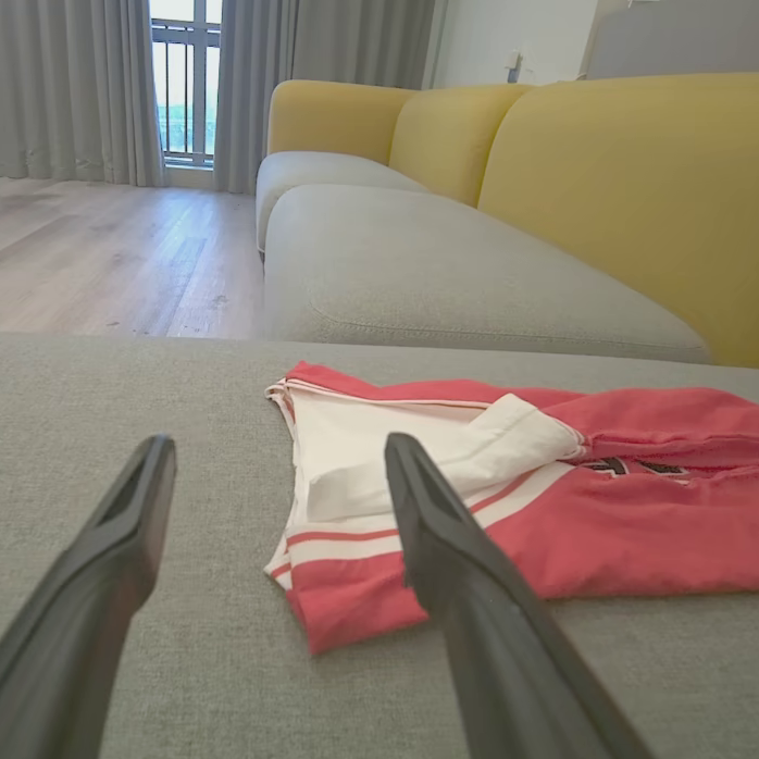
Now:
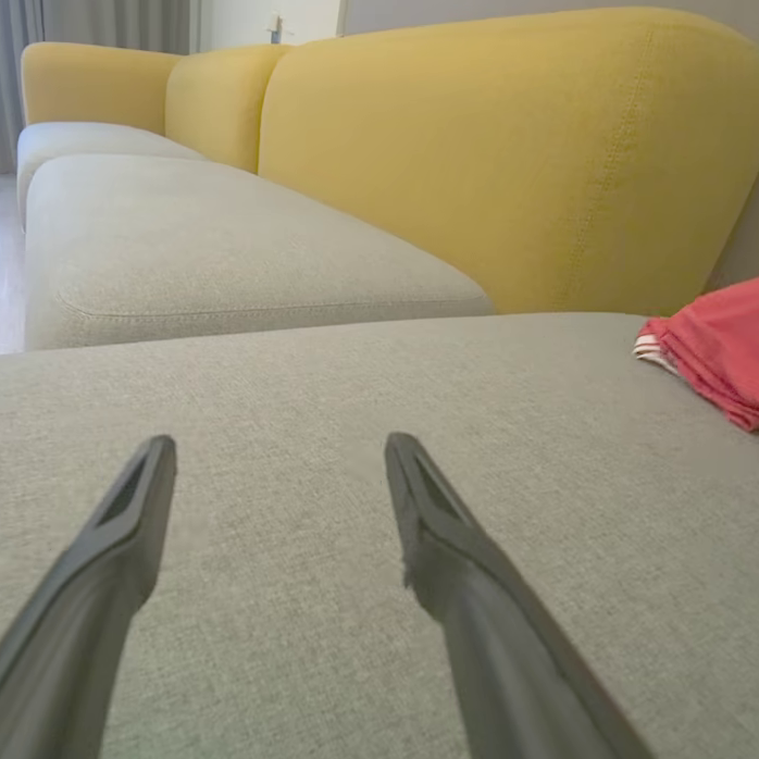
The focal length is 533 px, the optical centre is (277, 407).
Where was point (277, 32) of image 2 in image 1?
[516, 69]
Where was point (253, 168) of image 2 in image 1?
[474, 202]
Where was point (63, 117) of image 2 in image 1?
[302, 147]
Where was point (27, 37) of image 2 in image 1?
[278, 74]
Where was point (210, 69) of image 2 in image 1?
[442, 105]
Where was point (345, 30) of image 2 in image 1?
[588, 72]
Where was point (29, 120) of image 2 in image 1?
[271, 148]
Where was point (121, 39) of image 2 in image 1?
[359, 74]
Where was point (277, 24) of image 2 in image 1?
[517, 62]
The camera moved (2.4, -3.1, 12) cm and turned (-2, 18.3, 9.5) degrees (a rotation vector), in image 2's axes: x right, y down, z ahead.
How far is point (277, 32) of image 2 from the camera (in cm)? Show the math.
Match in image 1: (516, 69)
Lens distortion: too large to triangulate
Depth by eye ≈ 196.2 cm
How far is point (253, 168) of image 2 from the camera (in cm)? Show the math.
Match in image 1: (474, 202)
Lens distortion: small
Without the rotation = (474, 202) rotated by (2, -18.3, -9.5) degrees = (262, 177)
Parallax in x = 262 - 253 = 9 px, too small to triangulate
Depth by eye ≈ 153.9 cm
